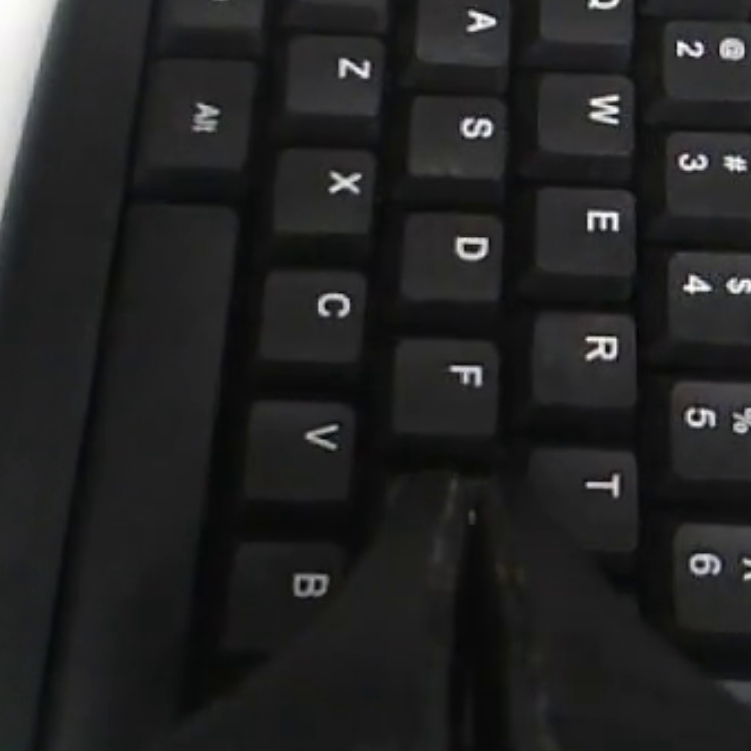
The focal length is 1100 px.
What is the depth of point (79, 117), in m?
0.17
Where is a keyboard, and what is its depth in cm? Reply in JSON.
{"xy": [476, 142], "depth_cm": 16.3}
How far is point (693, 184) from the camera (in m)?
0.16
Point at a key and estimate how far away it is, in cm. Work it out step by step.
Pixel: (193, 153)
Endpoints: (188, 197), (200, 61)
Apparent size = sqrt((200 - 188)^2 + (197 - 61)^2) = 137 px
Actual size ≈ 2.2 cm
Depth = focal length * actual size / apparent size = 1100 * 2.2 / 137 = 17.7 cm
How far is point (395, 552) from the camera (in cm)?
9.5
